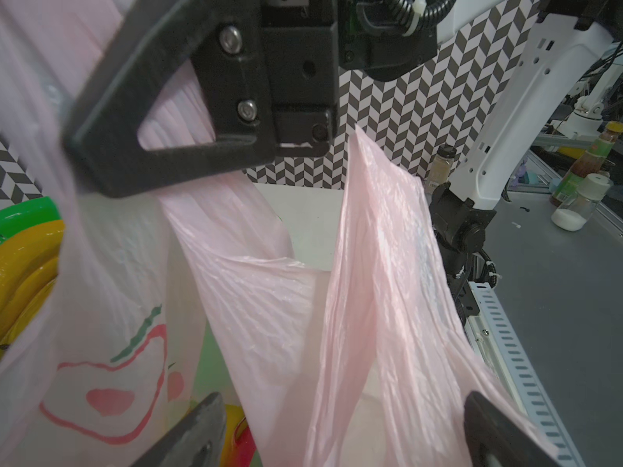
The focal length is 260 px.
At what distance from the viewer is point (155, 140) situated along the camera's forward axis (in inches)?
3.35

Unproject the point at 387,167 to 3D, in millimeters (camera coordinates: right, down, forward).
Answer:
(33, -26, 109)

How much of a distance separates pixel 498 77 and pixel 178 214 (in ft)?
2.288

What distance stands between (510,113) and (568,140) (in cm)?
95.1

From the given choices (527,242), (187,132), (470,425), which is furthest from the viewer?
(527,242)

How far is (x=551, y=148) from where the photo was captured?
0.924 meters

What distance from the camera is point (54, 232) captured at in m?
0.359

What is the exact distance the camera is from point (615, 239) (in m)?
0.533

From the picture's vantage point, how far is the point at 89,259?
0.266 feet

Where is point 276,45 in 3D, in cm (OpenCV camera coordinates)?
(-1.3, -7.0, 11.3)

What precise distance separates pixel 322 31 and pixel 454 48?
1.842 ft

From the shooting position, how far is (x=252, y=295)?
0.105 m

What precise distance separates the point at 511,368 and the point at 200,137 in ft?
1.445

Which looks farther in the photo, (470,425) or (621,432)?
(621,432)

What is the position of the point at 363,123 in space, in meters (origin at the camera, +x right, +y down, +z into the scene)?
(0.125, -0.233, 0.612)

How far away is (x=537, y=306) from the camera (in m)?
0.403

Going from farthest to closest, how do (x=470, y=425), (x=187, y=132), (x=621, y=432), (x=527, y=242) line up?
(x=527, y=242)
(x=621, y=432)
(x=187, y=132)
(x=470, y=425)

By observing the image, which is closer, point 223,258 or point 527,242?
point 223,258

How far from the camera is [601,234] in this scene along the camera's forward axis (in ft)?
1.792

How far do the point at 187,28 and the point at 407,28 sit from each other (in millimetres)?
141

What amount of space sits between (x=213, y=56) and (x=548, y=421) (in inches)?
18.15

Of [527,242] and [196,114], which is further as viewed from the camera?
[527,242]

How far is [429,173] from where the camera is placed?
61.6cm
